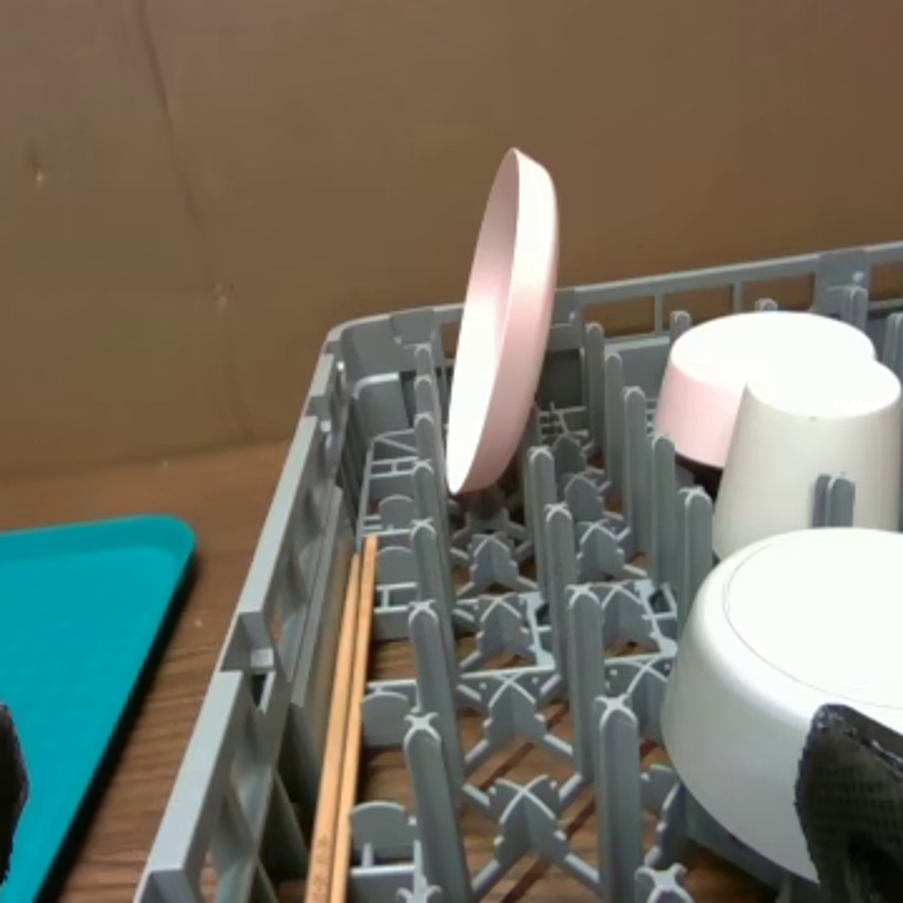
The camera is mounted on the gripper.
Input: How far do I shift left or right to line up with the thin wooden stick at (367, 580) in centimeters? Reply in plain English.
Output: I'd say 2.2 cm to the left.
Input: How far do I shift left or right to line up with the small white cup at (818, 412) in centimeters? Reply in plain English.
Output: I'd say 15.4 cm to the right.
Input: How far must the jaws travel forward to reach the level of the thin wooden stick at (367, 580) in centimeters? Reply in plain English.
Output: Around 27.5 cm to go.
Input: Depth estimate for the small white cup at (818, 412), please. Use centimeters. Reply in plain English.
Output: I'd say 30.6 cm.
